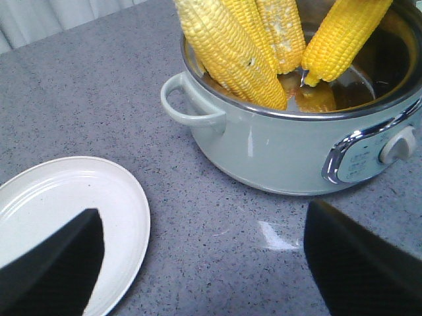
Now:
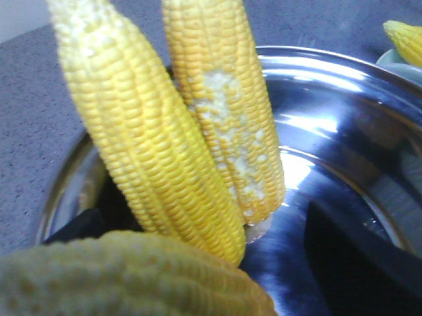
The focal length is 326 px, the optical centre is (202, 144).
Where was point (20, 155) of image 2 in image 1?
[154, 61]
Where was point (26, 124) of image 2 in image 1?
[157, 46]
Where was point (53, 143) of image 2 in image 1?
[172, 56]
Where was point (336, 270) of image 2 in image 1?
on the gripper
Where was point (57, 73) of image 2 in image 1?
[175, 21]
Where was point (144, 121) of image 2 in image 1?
out of view
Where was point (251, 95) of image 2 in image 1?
out of view
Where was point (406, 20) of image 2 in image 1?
out of view
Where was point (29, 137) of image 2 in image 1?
[159, 52]
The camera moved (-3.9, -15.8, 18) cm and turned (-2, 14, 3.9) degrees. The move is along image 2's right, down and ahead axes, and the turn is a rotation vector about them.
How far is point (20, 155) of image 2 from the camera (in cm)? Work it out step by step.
In image 1: (154, 61)
Lens distortion: small
Corrected for the turn = (154, 61) rotated by (2, -14, -3.9) degrees = (60, 49)
Shift in y = 49 - 155 = -106 px
Pixels from centre = 49 - 144 = -95 px
Depth = (focal length * move down - pixels from centre * move ahead) / shift = (326 * (-15.8) - (-95) * 18) / (-106) = (-5150.8 - (-1710)) / (-106) = -3440.8 / (-106) = 32.5 cm
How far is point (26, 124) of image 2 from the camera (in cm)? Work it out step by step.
In image 1: (157, 46)
Lens distortion: small
Corrected for the turn = (157, 46) rotated by (2, -14, -3.9) degrees = (62, 32)
Shift in y = 32 - 124 = -92 px
Pixels from centre = 32 - 144 = -112 px
Depth = (focal length * move down - pixels from centre * move ahead) / shift = (326 * (-15.8) - (-112) * 18) / (-92) = (-5150.8 - (-2016)) / (-92) = -3134.8 / (-92) = 34.1 cm
